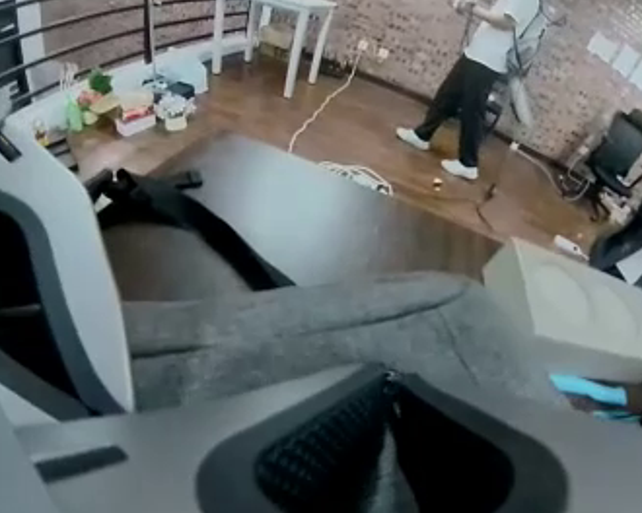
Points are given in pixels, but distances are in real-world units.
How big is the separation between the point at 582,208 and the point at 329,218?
3207 millimetres

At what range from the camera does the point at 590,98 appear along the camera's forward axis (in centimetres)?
190.5

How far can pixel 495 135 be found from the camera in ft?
8.714

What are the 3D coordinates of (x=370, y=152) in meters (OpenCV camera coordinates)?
(0.334, -0.735, 1.961)

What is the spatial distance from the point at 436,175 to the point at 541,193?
1.206 m

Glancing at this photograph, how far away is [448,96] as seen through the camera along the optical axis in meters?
1.751

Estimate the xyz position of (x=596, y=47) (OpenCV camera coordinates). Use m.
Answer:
(2.540, -1.970, 1.563)

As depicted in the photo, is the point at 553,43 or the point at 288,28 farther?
the point at 288,28

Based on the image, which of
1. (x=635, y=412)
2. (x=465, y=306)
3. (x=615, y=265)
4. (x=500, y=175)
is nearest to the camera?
(x=465, y=306)

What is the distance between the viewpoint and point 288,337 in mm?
134

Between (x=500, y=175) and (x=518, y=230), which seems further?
(x=500, y=175)

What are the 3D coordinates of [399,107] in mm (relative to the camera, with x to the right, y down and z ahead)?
(727, -1448, 2540)

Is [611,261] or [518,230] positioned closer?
[611,261]

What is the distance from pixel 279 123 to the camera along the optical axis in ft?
6.381

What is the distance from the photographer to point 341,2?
7.657 ft

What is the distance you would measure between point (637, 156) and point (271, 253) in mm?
3369

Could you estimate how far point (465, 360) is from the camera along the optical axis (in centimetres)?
13.7

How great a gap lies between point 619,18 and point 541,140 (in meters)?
1.548

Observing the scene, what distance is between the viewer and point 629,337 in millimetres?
198

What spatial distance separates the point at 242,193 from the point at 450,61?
306.4cm

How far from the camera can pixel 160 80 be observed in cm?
170.2

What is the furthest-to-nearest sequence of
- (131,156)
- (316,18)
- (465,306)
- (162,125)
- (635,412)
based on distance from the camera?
(316,18) → (162,125) → (131,156) → (635,412) → (465,306)

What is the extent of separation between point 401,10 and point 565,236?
8.615 feet
